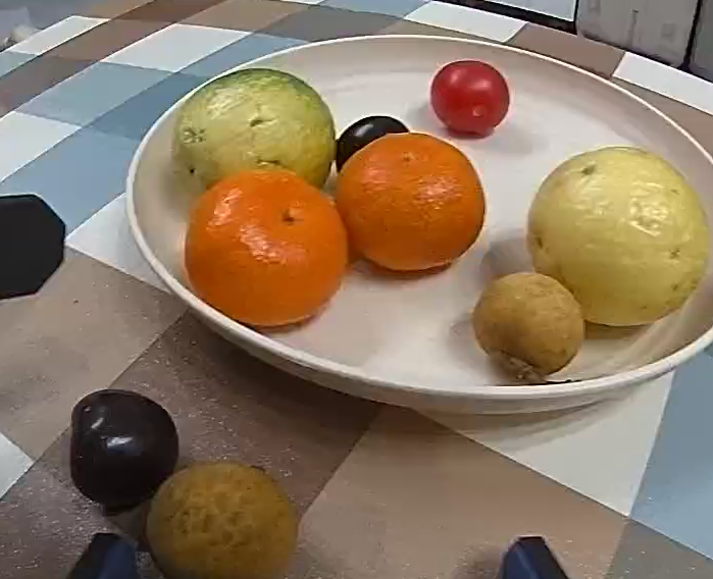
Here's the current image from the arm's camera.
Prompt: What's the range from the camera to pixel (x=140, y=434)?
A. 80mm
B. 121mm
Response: B

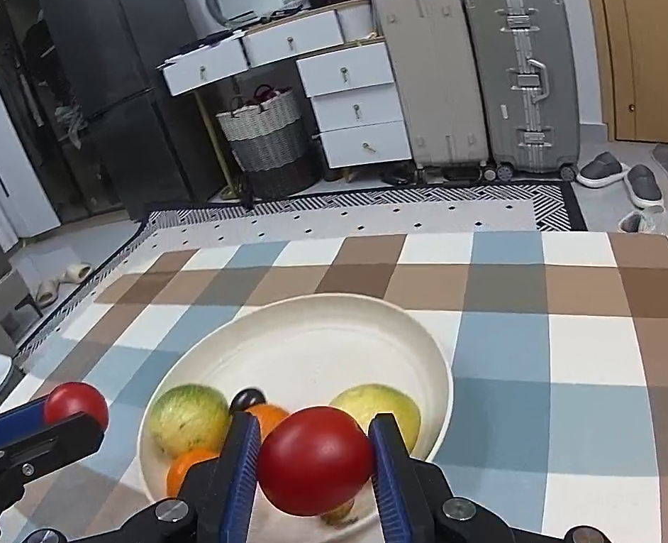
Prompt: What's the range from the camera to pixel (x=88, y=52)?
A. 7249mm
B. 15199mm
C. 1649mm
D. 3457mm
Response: C

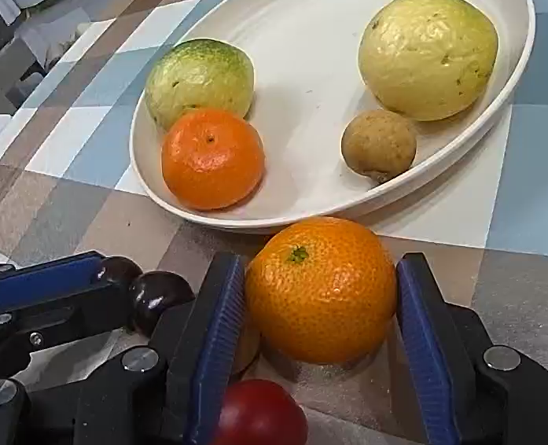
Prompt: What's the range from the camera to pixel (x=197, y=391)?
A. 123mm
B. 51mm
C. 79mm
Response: C

